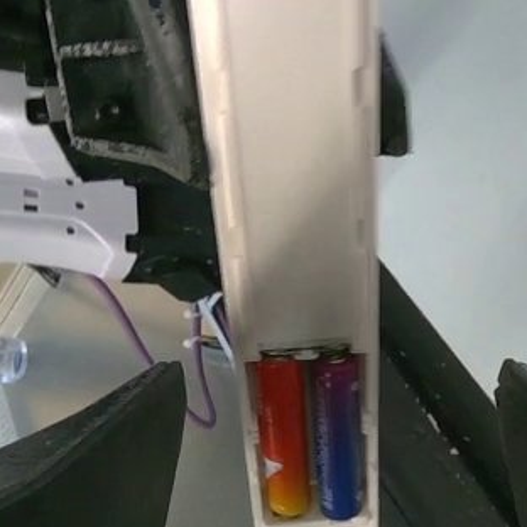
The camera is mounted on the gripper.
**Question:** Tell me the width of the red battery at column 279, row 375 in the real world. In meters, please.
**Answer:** 0.010 meters

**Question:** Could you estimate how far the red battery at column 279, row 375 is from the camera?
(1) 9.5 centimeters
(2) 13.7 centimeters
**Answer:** 2

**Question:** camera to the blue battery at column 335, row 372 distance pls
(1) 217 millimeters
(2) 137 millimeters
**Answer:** 2

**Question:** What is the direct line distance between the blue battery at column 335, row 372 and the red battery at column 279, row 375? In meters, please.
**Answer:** 0.012 meters

